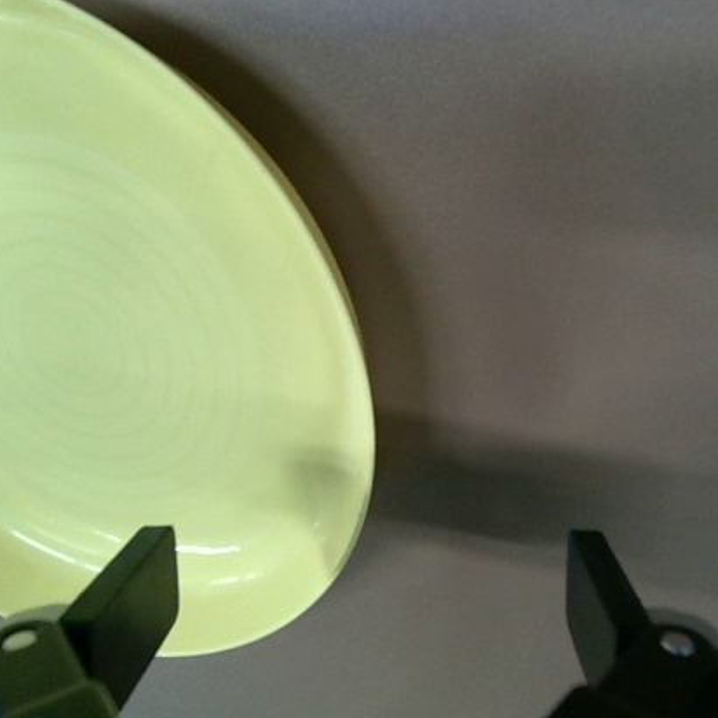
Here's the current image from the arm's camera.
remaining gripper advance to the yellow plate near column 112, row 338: 1.6 cm.
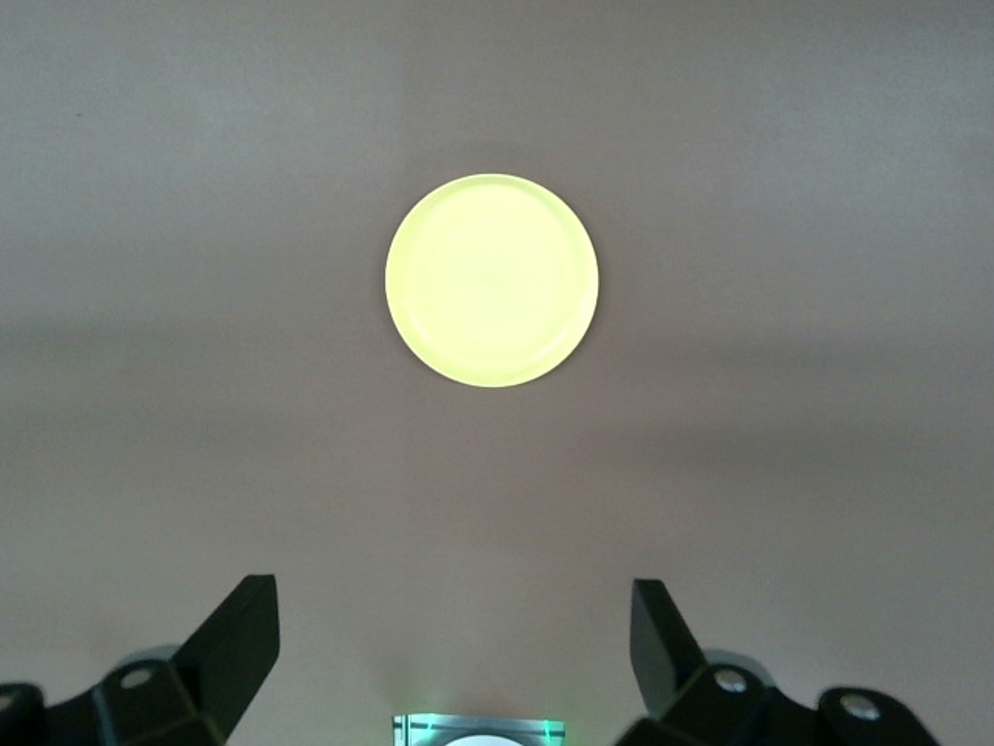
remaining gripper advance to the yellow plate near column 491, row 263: 38.3 cm.
